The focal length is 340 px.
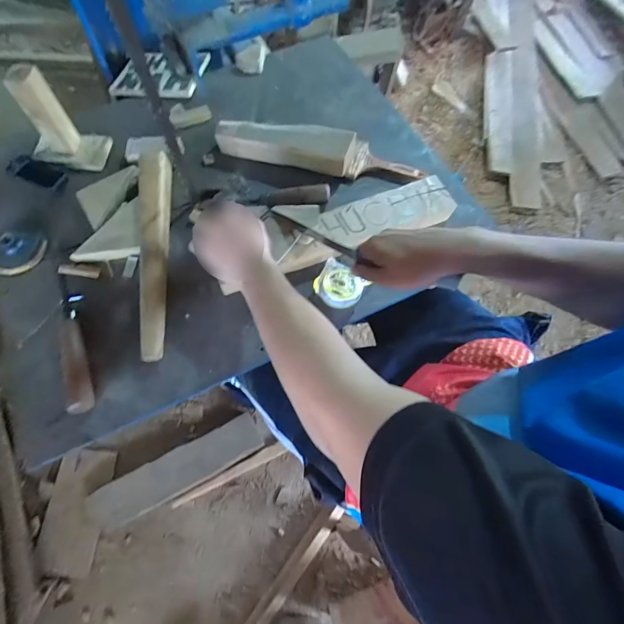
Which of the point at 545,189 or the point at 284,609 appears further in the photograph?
the point at 545,189

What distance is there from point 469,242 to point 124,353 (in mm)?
466

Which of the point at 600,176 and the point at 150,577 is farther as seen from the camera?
the point at 600,176

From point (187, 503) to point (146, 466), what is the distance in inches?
6.88

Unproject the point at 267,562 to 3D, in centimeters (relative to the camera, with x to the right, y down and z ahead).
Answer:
(-13.6, 73.5, 97.5)

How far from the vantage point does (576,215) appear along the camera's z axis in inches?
62.90

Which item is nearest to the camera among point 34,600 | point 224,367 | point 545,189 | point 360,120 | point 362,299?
point 224,367

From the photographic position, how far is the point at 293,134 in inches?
23.92

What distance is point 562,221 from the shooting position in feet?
5.199

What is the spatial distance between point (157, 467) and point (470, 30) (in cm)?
245.1

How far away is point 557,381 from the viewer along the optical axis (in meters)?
0.332

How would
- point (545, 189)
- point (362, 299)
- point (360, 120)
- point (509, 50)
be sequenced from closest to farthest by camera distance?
point (362, 299)
point (360, 120)
point (545, 189)
point (509, 50)

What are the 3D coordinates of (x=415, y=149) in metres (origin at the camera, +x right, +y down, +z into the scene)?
(0.186, -0.299, 0.667)

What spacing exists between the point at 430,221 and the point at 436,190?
0.161 feet

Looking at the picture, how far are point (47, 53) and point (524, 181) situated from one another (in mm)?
2626

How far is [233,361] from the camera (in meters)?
0.493

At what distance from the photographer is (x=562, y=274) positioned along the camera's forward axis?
360mm

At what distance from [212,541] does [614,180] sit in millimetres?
2161

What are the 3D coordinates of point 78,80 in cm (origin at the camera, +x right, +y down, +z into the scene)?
(-137.9, -135.7, 195.4)

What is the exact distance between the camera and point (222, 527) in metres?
1.005

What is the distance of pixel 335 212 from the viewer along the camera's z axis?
1.850 feet

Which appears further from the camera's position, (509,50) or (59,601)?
(509,50)

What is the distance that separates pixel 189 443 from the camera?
1068mm
